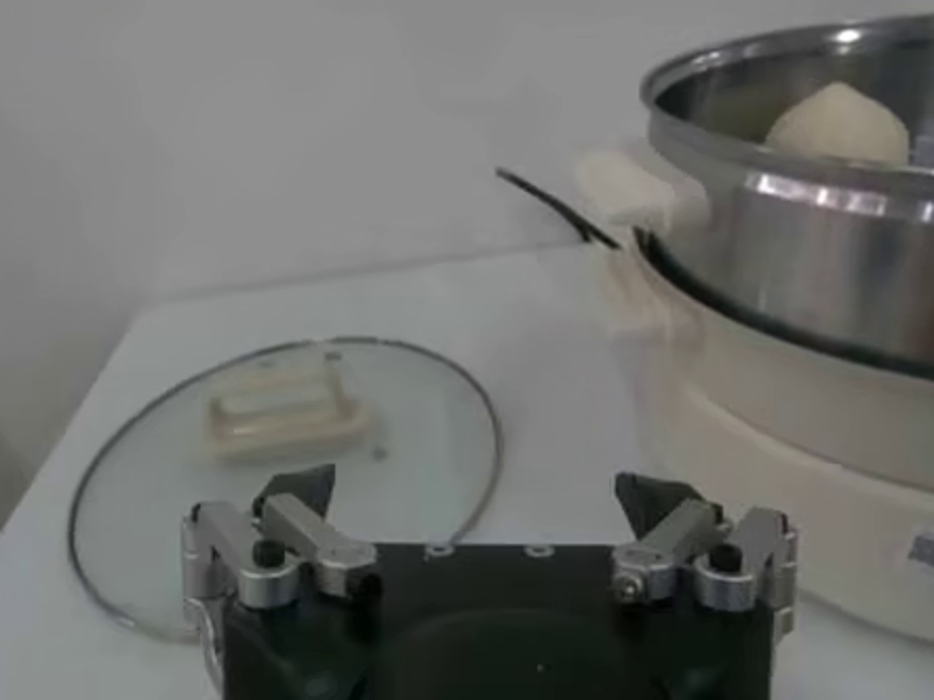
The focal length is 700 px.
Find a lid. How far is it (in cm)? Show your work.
Pixel: (363, 405)
Endpoints: (71, 552), (485, 397)
Apparent size = sqrt((485 - 71)^2 + (552 - 397)^2) = 442 px
Actual size ≈ 27.0 cm
Depth = focal length * actual size / apparent size = 700 * 27.0 / 442 = 42.8 cm
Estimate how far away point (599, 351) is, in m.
0.511
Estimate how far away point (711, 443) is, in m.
0.327
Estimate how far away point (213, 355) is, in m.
0.573
